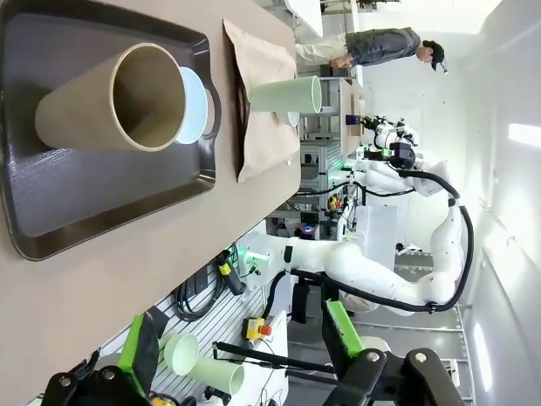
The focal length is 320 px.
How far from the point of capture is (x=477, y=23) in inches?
110.32

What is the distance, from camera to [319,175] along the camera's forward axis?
244.1 centimetres

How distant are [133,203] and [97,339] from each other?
200mm

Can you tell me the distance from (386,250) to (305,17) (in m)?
1.924

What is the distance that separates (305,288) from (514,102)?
9.248 ft

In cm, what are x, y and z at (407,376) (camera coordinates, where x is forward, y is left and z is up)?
(9.0, -4.7, -5.9)

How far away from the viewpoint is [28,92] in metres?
0.251

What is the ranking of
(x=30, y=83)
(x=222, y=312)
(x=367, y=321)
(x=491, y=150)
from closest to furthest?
1. (x=30, y=83)
2. (x=222, y=312)
3. (x=491, y=150)
4. (x=367, y=321)

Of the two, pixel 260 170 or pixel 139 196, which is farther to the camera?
pixel 260 170

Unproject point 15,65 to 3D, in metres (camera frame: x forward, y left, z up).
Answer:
(0.228, 0.263, 0.145)

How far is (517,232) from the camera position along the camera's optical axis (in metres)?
2.464

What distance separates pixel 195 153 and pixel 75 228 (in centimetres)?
27.8

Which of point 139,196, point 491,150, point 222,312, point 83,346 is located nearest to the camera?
point 83,346

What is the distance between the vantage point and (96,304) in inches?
14.30

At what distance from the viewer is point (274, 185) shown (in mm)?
940

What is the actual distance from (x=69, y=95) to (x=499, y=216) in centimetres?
388.4

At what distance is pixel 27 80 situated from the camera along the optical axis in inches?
9.72

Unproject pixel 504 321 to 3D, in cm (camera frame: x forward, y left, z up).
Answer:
(240.2, -236.1, -117.1)

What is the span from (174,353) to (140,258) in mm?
352

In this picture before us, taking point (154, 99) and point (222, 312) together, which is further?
point (222, 312)

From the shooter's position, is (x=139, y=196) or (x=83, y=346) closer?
(x=83, y=346)

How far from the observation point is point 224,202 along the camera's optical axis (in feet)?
2.213

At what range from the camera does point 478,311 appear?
3193 millimetres
